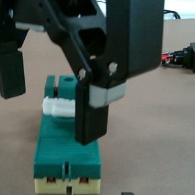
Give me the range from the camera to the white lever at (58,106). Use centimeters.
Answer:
16.9 cm
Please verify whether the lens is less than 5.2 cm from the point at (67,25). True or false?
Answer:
False
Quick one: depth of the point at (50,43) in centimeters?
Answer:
49.3 cm
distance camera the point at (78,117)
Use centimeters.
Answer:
13.6 cm
